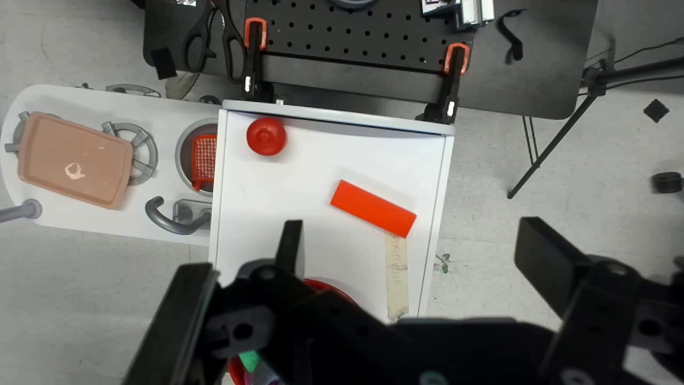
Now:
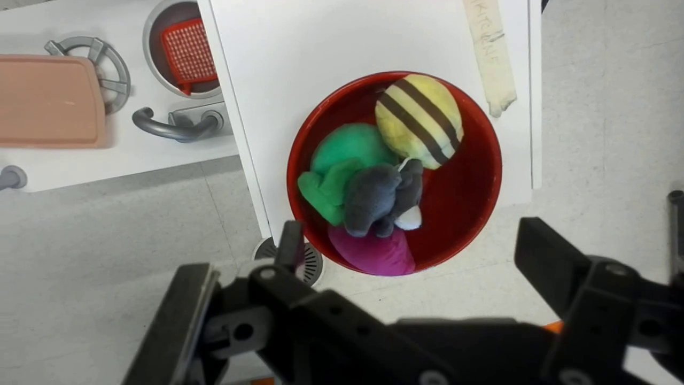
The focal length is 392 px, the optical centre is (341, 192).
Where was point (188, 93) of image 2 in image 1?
[197, 189]
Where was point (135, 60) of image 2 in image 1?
[166, 152]
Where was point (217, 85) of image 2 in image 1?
hidden
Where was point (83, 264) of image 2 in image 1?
[50, 284]
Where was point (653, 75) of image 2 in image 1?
hidden
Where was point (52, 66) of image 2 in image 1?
[101, 140]
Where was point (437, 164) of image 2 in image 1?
hidden
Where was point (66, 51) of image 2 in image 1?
[116, 131]
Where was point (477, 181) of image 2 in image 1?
hidden
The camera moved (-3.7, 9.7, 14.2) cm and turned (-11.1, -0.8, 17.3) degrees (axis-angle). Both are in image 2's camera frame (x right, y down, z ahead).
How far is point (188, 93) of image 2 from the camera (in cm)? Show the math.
In image 1: (197, 189)
Lens distortion: small
Without the rotation = (197, 189) rotated by (11.1, 0.8, -17.3) degrees = (196, 156)
Shift in y = 156 − 93 = 63 px
Pixels from centre = 156 − 192 = -36 px
Depth = (focal length × move down − pixels from centre × move ahead) / shift = (392 × 9.7 − (-36) × 14.2) / 63 = (3802.4 − (-511.2)) / 63 = 4313.6 / 63 = 68.5 cm
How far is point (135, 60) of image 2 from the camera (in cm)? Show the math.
In image 1: (166, 152)
Lens distortion: small
Without the rotation = (166, 152) rotated by (11.1, 0.8, -17.3) degrees = (153, 130)
Shift in y = 130 − 60 = 70 px
Pixels from centre = 130 − 192 = -62 px
Depth = (focal length × move down − pixels from centre × move ahead) / shift = (392 × 9.7 − (-62) × 14.2) / 70 = (3802.4 − (-880.4)) / 70 = 4682.8 / 70 = 66.9 cm
